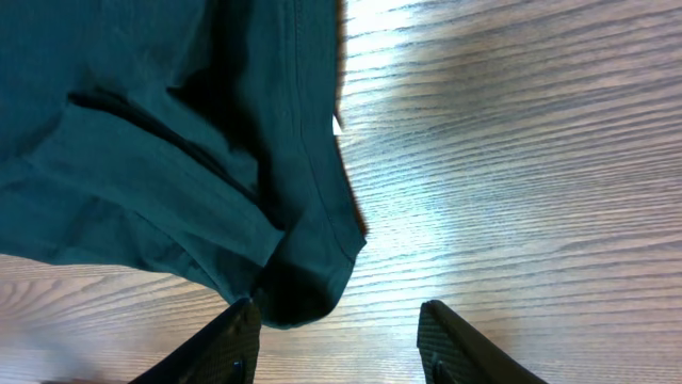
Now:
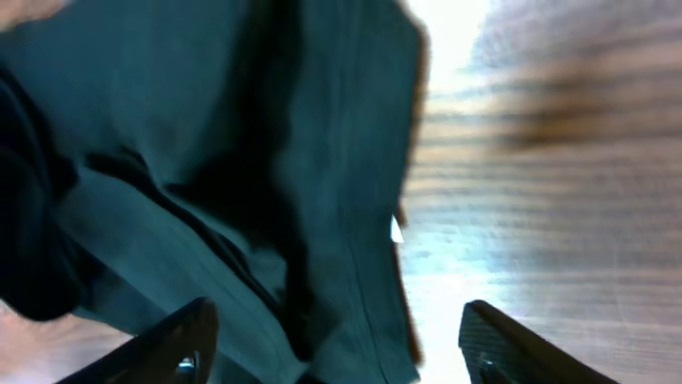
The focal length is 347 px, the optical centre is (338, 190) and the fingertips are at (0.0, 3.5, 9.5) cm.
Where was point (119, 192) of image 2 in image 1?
[106, 127]
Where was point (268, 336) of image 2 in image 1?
[249, 221]
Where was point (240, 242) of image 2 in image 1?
[219, 148]
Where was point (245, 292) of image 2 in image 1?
[227, 189]
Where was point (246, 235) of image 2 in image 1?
[225, 136]
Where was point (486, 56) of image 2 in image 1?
out of view
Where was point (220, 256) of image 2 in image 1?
[203, 165]
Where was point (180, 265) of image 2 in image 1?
[169, 179]
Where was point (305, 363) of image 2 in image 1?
[281, 231]
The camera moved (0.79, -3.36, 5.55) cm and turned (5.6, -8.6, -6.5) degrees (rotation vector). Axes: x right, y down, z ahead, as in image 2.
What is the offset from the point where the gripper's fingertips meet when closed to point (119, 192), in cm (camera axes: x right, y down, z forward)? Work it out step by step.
Match in image 1: (106, 127)
Lens distortion: small
Corrected for the turn = (106, 127) rotated by (-5.6, 8.6, 6.5) degrees = (183, 145)
Shift in x = 183 - 119 = 64 px
Pixels from centre = 183 - 338 = -155 px
Depth = (focal length * move right - pixels from centre * move ahead) / shift = (347 * 0.79 - (-155) * 5.55) / 64 = (274.13 - (-860.25)) / 64 = 1134.38 / 64 = 17.7 cm
Right of the camera = (x - centre x) * depth / focal length = (119 - 338) * 17.7 / 347 = -11.2 cm
Down from the camera = (y - centre y) * depth / focal length = (192 - 190) * 17.7 / 347 = 0.1 cm
Offset = (right, down, depth) - fingertips = (-11.2, 0.1, 17.7) - (0.0, 3.5, 9.5) = (-11.2, -3.4, 8.2) cm
Would the fingertips close on that exact spot? no
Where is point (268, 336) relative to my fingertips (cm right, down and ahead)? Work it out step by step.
Match in image 1: (249, 221)
Lens distortion: small
Corrected for the turn = (249, 221) rotated by (-5.6, 8.6, 6.5) degrees = (297, 247)
Shift in y = 247 - 336 = -89 px
Pixels from centre = 247 - 190 = 57 px
Depth = (focal length * move down - pixels from centre * move ahead) / shift = (347 * (-3.36) - 57 * 5.55) / (-89) = (-1165.92 - 316.35) / (-89) = -1482.27 / (-89) = 16.7 cm
Right of the camera = (x - centre x) * depth / focal length = (268 - 338) * 16.7 / 347 = -3.4 cm
Down from the camera = (y - centre y) * depth / focal length = (336 - 190) * 16.7 / 347 = 7.0 cm
Offset = (right, down, depth) - fingertips = (-3.4, 7.0, 16.7) - (0.0, 3.5, 9.5) = (-3.4, 3.5, 7.2) cm
Would the fingertips close on that exact spot? no
